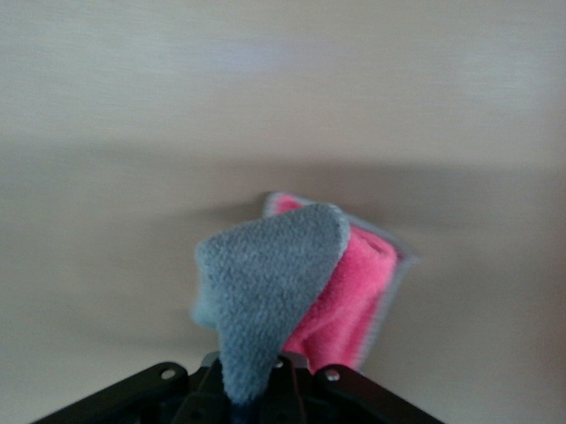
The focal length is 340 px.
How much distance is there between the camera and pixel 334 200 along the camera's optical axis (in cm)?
15.9

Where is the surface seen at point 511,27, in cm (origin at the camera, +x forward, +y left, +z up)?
(14.3, -9.5, 7.8)

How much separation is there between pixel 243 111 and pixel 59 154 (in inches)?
3.29

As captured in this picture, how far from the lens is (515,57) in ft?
0.48

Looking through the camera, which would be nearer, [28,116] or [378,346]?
[28,116]

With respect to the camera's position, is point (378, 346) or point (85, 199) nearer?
point (85, 199)

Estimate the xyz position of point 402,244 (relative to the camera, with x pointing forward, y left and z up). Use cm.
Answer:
(16.6, -5.7, -1.5)

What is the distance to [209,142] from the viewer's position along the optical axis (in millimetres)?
151

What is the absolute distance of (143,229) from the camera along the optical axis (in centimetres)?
15.9

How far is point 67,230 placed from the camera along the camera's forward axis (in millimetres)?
158

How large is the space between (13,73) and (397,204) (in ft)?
0.57

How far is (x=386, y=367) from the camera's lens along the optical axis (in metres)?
0.18

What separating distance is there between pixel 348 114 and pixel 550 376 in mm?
182

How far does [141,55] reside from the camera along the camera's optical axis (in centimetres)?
14.1

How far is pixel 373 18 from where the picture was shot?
0.14 meters

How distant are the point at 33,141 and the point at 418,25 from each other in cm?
17.3

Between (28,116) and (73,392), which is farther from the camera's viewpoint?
(73,392)

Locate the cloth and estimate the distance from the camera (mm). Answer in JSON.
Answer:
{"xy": [301, 283], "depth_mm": 122}
